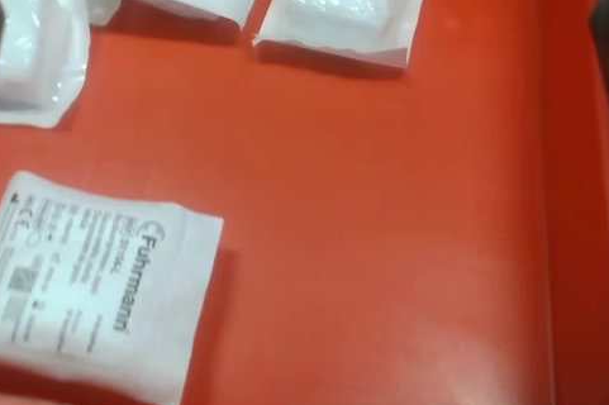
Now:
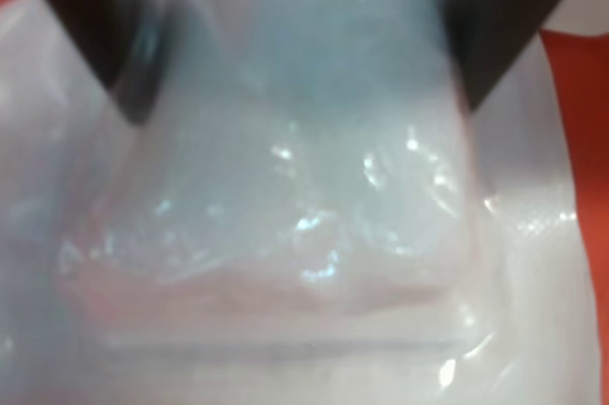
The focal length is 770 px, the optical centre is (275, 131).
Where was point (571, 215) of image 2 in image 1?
[84, 76]
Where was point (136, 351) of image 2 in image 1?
out of view
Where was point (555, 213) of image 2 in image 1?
[79, 75]
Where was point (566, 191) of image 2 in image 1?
[83, 69]
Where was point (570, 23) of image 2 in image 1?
[96, 23]
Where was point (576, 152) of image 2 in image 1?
[91, 60]
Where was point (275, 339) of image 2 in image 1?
out of view
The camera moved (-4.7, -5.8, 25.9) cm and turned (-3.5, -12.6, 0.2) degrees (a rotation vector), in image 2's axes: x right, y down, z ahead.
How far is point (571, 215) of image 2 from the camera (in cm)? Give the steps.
In image 1: (84, 76)
Lens distortion: small
Without the rotation = (84, 76) rotated by (3.5, 12.6, -0.2) degrees = (256, 31)
Disparity in x = 256 - 571 = -315 px
Pixels from centre = 256 - 275 = -19 px
Depth = (focal length * move right - pixels from centre * move ahead) / disparity = (770 * (-4.7) - (-19) * 25.9) / (-315) = (-3619 - (-492.1)) / (-315) = -3126.9 / (-315) = 9.9 cm
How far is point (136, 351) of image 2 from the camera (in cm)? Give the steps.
In image 1: out of view, so can't triangulate
Depth ~ 10.2 cm
